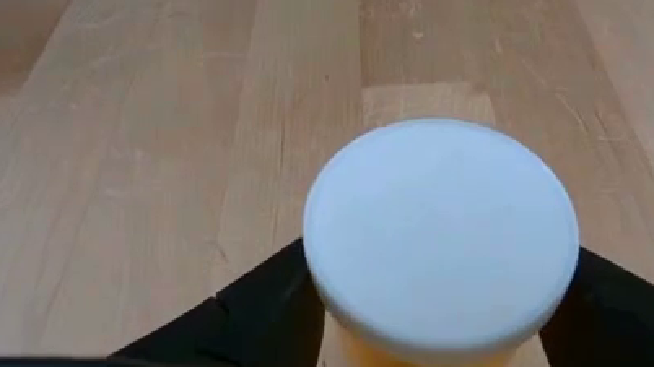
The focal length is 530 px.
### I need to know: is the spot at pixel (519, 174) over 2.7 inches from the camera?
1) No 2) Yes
2) Yes

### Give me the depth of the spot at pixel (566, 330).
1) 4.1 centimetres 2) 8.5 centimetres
2) 8.5 centimetres

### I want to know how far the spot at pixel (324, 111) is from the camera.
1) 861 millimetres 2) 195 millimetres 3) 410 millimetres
2) 195 millimetres

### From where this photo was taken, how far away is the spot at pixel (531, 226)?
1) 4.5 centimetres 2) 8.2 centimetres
2) 8.2 centimetres

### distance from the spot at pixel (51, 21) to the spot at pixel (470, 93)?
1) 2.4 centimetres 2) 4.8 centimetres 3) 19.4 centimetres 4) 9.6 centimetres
3) 19.4 centimetres

